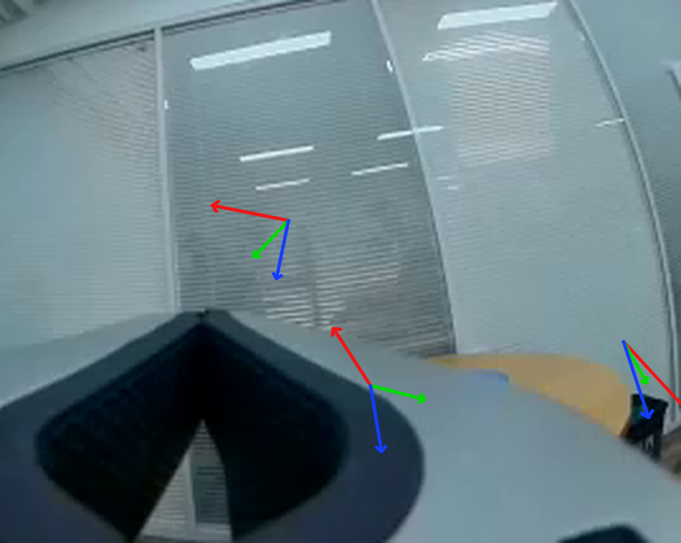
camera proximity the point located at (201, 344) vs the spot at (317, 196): the point located at (201, 344)
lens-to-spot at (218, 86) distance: 150 centimeters
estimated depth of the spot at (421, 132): 160 centimeters
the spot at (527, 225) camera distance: 166 centimeters
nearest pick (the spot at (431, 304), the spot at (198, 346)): the spot at (198, 346)
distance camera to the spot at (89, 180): 143 centimeters
